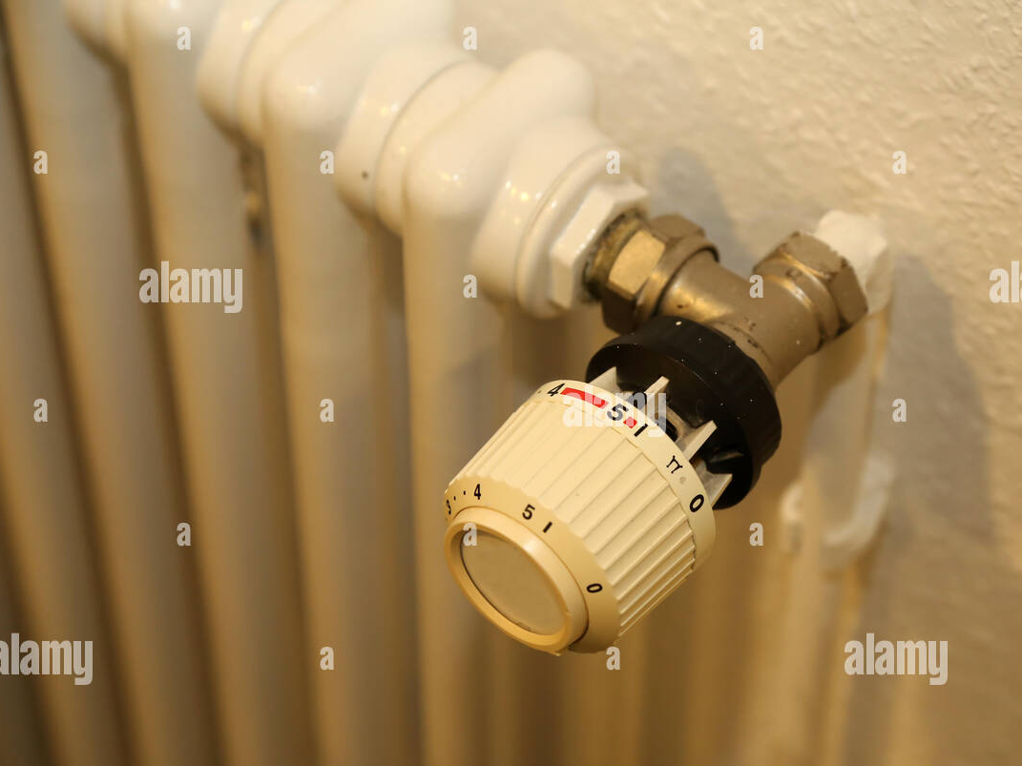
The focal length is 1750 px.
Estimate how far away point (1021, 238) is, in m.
0.42
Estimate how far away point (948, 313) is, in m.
0.44
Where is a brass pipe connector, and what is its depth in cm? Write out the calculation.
Pixel: (721, 294)
Opposite edges: (590, 262), (863, 314)
Apparent size = √((863 - 590)² + (314 - 262)²) = 278 px
Actual size ≈ 6.3 cm
Distance = focal length × actual size / apparent size = 1750 × 6.3 / 278 = 39.7 cm
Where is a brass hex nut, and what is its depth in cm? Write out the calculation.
Pixel: (640, 265)
Opposite edges: (602, 318), (683, 217)
Apparent size = √((683 - 602)² + (318 - 217)²) = 129 px
Actual size ≈ 2.9 cm
Distance = focal length × actual size / apparent size = 1750 × 2.9 / 129 = 39.3 cm
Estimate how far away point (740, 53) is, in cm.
42.6
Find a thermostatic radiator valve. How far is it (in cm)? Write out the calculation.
Pixel: (642, 430)
Opposite edges: (497, 624), (862, 222)
Apparent size = √((862 - 497)² + (624 - 222)²) = 543 px
Actual size ≈ 11.3 cm
Distance = focal length × actual size / apparent size = 1750 × 11.3 / 543 = 36.4 cm
